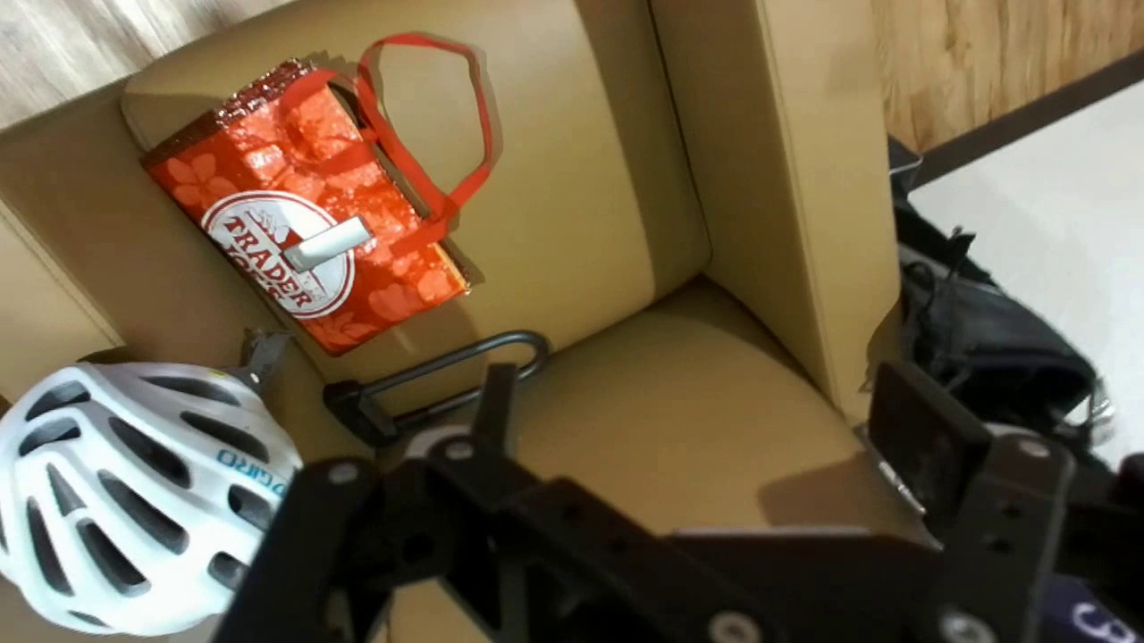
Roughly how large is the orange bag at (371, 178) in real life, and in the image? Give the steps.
Real size ≈ 31.7 cm
Opposite edges: (236, 263), (486, 107)
Apparent size = √((486 - 236)² + (263 - 107)²) = 295 px
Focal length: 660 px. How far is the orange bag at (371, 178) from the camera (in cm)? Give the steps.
Distance = focal length · real size / apparent size = 660 · 31.7 / 295 = 70.9 cm
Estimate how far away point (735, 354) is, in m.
0.812
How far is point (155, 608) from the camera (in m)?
0.468
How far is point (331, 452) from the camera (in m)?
0.787
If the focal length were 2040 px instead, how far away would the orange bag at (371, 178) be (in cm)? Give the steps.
Distance = focal length · real size / apparent size = 2040 · 31.7 / 295 = 219.2 cm
